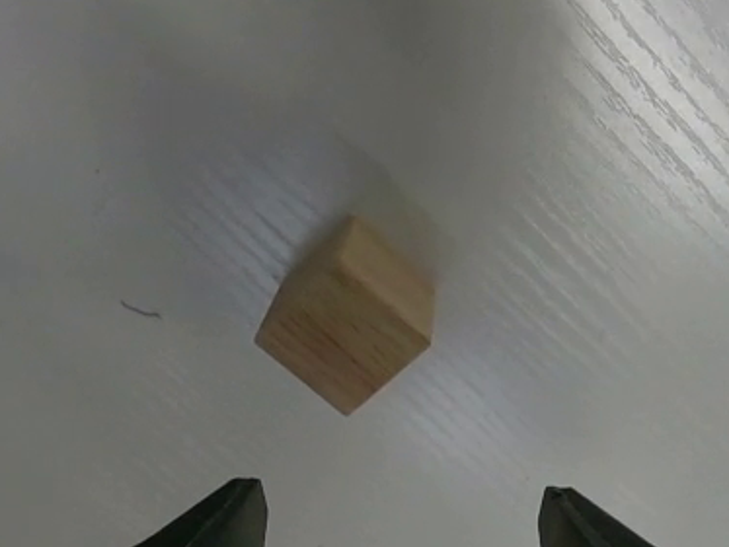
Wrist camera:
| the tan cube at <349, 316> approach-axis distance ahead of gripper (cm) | 4 |
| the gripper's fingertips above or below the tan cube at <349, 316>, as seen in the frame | below |
